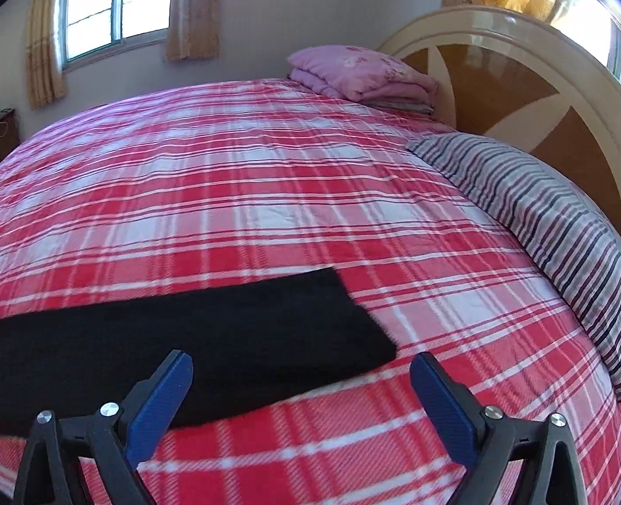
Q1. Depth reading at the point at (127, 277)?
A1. about 23.0 cm

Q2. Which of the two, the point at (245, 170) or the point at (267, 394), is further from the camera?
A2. the point at (245, 170)

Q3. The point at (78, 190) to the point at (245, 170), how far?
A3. about 31.1 cm

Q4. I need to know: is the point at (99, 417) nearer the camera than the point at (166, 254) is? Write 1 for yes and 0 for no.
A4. 1

